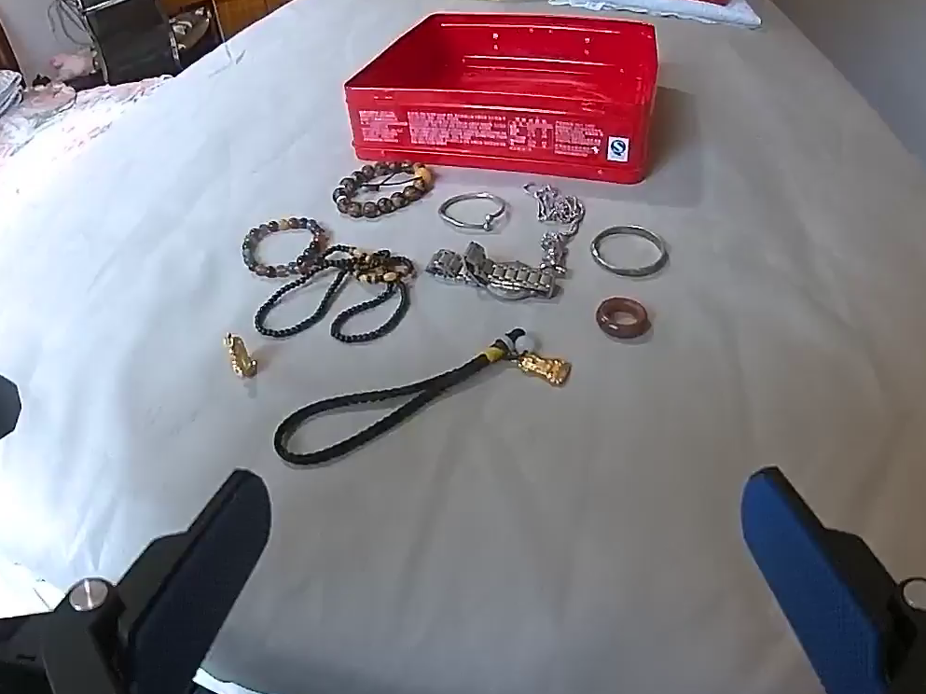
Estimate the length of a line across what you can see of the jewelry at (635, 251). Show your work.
Real size ≈ 5.2 cm
Opposite edges: (591, 251), (668, 251)
Apparent size = 668 - 591 = 77 px
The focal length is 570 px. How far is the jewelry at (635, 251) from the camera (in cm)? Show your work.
Distance = focal length · real size / apparent size = 570 · 5.2 / 77 = 38.5 cm
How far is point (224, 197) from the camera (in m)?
0.434
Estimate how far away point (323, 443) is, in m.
0.266
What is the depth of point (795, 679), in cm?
17.7
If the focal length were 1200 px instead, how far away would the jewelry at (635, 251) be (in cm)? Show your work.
Distance = focal length · real size / apparent size = 1200 · 5.2 / 77 = 81.0 cm
